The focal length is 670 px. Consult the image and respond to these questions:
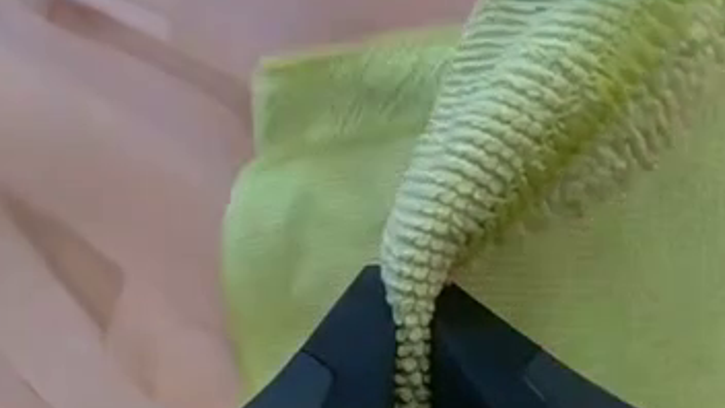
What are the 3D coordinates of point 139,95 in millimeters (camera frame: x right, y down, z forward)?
(-92, -44, 268)

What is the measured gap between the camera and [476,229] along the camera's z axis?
0.101 m

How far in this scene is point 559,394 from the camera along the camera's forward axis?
6.6cm

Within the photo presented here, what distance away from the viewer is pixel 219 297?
0.245 metres

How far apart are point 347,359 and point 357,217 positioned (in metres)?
0.139

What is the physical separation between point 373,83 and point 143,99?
110mm

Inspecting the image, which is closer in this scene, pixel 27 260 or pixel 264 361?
pixel 264 361

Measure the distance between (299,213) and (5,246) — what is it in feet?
0.607

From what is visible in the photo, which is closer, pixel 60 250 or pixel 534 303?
pixel 534 303

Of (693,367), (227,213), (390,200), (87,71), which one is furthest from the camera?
(87,71)

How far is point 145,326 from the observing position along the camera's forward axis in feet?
0.874

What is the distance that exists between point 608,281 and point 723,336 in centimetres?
2.8

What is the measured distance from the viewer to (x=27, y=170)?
0.310 meters

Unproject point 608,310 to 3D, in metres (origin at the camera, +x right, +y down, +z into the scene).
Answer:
(0.058, 0.025, 0.161)

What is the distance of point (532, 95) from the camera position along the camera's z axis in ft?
0.346

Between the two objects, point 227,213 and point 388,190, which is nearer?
point 388,190

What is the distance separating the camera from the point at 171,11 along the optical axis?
0.847ft

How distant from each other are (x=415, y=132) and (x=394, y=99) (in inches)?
0.48

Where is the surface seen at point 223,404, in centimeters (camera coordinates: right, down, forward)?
(-5.1, 7.3, 24.4)

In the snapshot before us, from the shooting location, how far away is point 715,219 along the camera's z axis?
0.155 meters

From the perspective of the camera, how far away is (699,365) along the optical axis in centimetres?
15.9

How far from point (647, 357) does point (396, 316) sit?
99 mm

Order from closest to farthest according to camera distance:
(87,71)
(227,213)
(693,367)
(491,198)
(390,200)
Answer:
1. (491,198)
2. (693,367)
3. (390,200)
4. (227,213)
5. (87,71)
